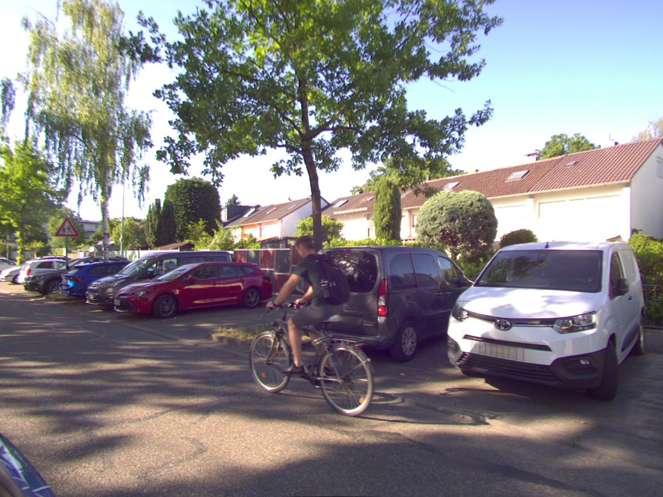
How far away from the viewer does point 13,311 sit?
43.1ft

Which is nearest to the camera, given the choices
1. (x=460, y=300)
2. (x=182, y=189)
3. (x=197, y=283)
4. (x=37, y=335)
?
(x=460, y=300)

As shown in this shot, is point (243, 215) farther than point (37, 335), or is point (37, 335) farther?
point (243, 215)

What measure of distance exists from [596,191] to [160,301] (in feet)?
72.1

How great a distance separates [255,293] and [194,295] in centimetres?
202

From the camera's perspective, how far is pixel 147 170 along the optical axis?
61.8 feet

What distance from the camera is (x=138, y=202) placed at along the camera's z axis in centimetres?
1869

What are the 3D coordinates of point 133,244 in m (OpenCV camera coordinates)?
(-14.77, -0.28, 31.00)

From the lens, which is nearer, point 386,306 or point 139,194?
point 386,306

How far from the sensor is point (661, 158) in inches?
926

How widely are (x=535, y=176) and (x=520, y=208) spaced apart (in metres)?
2.77

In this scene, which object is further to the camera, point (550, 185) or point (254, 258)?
point (550, 185)

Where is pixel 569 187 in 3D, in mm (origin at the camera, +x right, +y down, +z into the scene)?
(12985, -3226, 22477)

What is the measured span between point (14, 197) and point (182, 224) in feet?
37.0

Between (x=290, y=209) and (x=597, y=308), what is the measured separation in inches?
1707

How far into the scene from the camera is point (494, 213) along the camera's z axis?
19.3 m

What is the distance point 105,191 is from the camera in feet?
55.3

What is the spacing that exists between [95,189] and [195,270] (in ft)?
25.9

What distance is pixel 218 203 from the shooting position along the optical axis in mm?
37188

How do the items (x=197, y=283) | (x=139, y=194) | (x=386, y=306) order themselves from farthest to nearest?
(x=139, y=194) > (x=197, y=283) > (x=386, y=306)

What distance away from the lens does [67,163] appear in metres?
14.8

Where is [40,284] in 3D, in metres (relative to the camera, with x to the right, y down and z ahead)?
(-12.05, 1.46, 17.26)

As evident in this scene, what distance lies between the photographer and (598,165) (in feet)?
76.8
